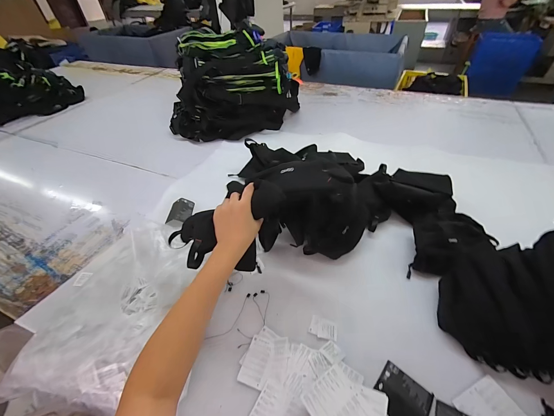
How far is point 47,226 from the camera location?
2.883 ft

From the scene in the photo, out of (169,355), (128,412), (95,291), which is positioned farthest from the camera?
(95,291)

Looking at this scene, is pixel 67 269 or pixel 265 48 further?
pixel 265 48

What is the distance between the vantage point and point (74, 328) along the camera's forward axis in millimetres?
549

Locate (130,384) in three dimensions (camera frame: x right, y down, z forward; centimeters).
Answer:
(-17.5, 21.1, 30.1)

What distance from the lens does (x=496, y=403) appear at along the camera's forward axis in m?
0.459

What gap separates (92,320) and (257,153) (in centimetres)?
67.8

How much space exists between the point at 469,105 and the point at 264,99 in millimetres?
1091

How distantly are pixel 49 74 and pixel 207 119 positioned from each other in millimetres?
1519

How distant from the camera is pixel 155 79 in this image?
206.1cm

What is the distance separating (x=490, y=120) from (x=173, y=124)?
1.628 meters

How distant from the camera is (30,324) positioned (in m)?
0.589

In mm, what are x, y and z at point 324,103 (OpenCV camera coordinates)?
(282, -616, 1491)

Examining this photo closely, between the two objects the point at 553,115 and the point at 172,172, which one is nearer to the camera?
the point at 172,172

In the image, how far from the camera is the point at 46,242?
0.808 m

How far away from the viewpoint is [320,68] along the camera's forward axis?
2.535m

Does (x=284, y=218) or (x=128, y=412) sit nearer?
(x=128, y=412)

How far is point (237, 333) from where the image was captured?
56.0 centimetres

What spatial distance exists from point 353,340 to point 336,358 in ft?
0.205

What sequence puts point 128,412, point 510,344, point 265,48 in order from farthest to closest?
1. point 265,48
2. point 510,344
3. point 128,412

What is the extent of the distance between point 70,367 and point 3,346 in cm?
72.6

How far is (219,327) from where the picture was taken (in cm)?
56.3

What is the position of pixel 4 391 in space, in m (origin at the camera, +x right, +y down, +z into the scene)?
(-0.548, 0.369, 0.507)
